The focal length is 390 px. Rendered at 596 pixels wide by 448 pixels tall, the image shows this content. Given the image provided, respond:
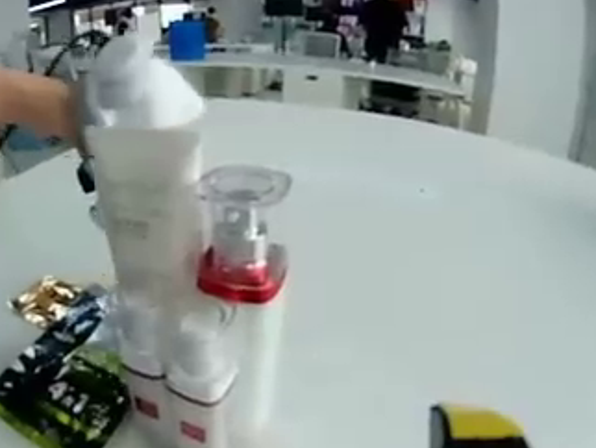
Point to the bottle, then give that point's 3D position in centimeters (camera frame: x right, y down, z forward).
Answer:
(241, 300), at (-2.4, 3.3, 16.2)

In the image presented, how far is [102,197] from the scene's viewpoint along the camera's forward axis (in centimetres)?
16.7

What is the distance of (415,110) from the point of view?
3.043 metres

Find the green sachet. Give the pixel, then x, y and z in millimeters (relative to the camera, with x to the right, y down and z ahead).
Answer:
(63, 391), at (-161, 121, 220)

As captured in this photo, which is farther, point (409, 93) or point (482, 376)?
point (409, 93)

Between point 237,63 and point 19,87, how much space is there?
2.469m

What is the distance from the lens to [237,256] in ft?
0.534

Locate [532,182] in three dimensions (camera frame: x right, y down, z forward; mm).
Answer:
(518, -93, 734)

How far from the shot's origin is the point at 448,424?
97 mm

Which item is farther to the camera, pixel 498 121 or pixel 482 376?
pixel 498 121

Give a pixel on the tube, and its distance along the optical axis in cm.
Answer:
[149,226], 16.4 cm

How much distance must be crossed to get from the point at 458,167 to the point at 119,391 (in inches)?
28.43

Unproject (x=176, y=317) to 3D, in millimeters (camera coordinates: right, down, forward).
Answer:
(-51, 40, 156)

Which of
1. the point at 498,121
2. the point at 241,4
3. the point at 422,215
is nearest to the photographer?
the point at 422,215

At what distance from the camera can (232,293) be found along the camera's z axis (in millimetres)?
161

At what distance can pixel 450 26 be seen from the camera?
15.071 feet

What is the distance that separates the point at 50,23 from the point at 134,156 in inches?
241.72

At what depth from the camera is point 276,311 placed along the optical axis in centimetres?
17.4

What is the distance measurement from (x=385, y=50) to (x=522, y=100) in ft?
5.510

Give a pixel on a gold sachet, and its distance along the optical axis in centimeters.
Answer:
[47,300], 30.8 centimeters

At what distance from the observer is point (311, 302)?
348 millimetres
